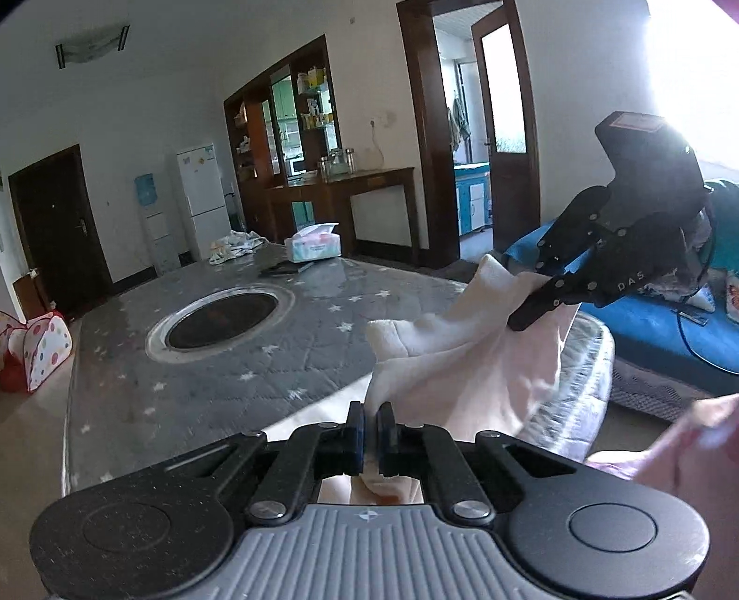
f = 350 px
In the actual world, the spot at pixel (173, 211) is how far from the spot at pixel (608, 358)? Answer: 4.60 meters
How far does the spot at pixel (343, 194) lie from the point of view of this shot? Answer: 2.04 meters
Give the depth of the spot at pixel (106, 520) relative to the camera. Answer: 0.04 meters
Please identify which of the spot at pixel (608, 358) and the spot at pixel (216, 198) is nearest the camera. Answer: The spot at pixel (608, 358)
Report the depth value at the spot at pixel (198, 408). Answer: 0.38 meters
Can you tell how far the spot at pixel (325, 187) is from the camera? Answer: 1.97 meters
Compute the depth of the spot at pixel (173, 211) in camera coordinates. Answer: 3.82 meters
